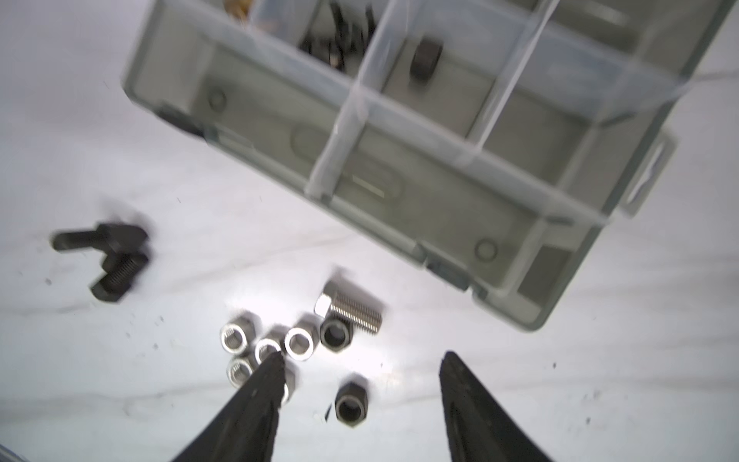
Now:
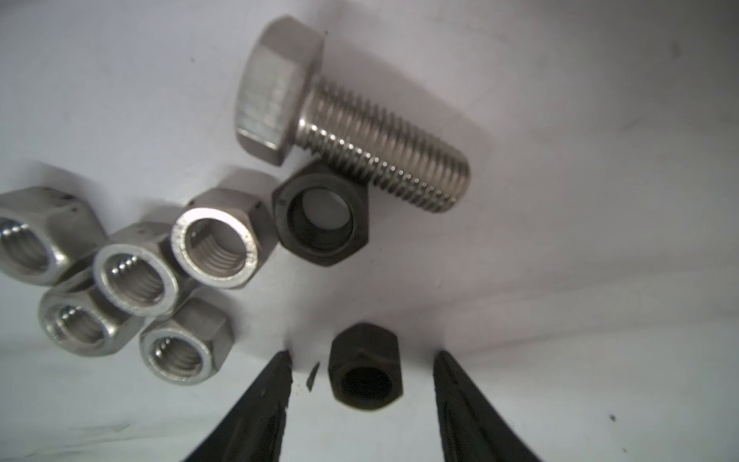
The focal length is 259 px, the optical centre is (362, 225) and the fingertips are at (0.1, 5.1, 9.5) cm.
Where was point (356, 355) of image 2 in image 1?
[345, 394]
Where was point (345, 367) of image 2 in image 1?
[341, 401]
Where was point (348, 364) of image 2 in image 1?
[342, 399]
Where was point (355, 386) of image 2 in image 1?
[345, 412]
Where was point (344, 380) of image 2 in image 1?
[340, 408]
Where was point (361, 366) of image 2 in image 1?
[347, 400]
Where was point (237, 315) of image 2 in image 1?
[298, 376]
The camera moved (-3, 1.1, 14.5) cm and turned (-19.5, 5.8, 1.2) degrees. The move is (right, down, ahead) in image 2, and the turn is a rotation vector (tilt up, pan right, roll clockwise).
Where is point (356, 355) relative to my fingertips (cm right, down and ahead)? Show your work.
Same point in image 1: (345, 394)
Lens distortion: small, but non-square pixels can throw off triangulation
Depth ≈ 8.0 cm
Right of the camera ≈ -0.2 cm
Down from the camera ≈ 3.7 cm
Offset = (right, down, depth) − fingertips = (-0.2, 3.7, 8.0) − (0.1, 5.1, 9.5) = (-0.3, -1.4, -1.5) cm
Between the fingers? no
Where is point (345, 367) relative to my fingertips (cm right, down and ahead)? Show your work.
Same point in image 1: (341, 401)
Lens distortion: small, but non-square pixels can throw off triangulation
Depth ≈ 8.1 cm
Right of the camera ≈ -0.5 cm
Down from the camera ≈ 4.1 cm
Offset = (right, down, depth) − fingertips = (-0.5, 4.1, 8.1) − (0.1, 5.1, 9.5) = (-0.6, -1.0, -1.4) cm
Between the fingers? maybe
